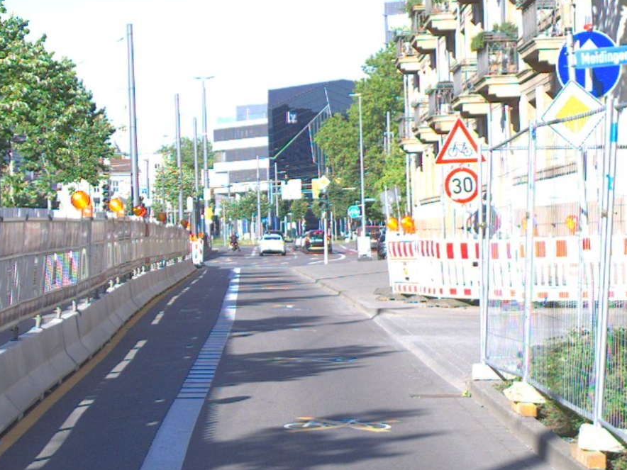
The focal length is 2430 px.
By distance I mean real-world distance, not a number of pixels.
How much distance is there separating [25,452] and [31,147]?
3662 centimetres

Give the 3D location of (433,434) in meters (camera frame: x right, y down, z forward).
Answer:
(0.86, 1.44, 17.55)

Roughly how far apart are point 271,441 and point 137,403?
3499mm

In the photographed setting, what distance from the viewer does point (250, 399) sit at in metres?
20.7

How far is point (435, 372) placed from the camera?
24321mm

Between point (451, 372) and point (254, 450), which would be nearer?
point (254, 450)

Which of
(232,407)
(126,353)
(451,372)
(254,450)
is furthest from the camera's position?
(126,353)

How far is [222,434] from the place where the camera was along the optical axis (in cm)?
1748

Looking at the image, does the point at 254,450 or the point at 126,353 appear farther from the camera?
the point at 126,353

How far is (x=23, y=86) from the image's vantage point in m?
43.0

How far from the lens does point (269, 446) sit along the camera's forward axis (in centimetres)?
1663

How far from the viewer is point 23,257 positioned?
61.2 feet

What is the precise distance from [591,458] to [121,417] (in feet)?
17.4

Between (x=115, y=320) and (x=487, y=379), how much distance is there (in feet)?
27.8

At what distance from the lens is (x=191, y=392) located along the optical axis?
21773 mm

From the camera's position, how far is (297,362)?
1033 inches

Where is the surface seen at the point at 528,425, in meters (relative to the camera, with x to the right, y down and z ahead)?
(1.58, 1.40, 17.91)

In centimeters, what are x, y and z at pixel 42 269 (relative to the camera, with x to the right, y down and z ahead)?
(-230, 29, 2057)

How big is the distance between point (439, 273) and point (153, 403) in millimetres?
20364

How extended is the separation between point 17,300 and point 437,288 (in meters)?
22.2

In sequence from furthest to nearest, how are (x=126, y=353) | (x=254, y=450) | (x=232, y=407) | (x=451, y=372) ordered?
(x=126, y=353), (x=451, y=372), (x=232, y=407), (x=254, y=450)

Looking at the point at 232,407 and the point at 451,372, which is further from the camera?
the point at 451,372

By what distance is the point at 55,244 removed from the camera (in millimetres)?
21213
